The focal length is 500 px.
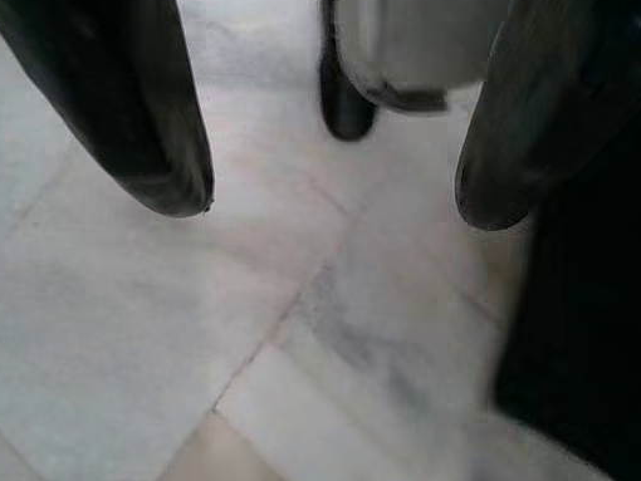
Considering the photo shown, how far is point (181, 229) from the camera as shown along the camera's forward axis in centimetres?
61.9

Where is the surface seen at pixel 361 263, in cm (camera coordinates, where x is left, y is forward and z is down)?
(-5.1, 63.6, 2.8)

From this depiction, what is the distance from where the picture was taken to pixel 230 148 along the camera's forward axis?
615mm

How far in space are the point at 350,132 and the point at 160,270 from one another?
28.5 centimetres

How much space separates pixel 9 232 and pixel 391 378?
0.50 metres

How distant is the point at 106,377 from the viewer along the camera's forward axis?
625 millimetres

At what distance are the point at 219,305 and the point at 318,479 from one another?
26.2 centimetres

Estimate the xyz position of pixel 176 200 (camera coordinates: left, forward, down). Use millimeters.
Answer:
(28, 98, -8)

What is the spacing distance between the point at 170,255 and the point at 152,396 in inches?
7.05

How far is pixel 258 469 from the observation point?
0.65 metres

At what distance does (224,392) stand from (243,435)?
0.201 ft

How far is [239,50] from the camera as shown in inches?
23.70

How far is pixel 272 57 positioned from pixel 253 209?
0.598ft

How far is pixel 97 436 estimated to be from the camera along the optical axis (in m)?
0.63

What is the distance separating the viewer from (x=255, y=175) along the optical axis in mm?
621

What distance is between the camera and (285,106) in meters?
0.61

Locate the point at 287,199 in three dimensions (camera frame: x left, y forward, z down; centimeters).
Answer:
(4.1, 62.5, -5.1)

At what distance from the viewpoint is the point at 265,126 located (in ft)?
2.01
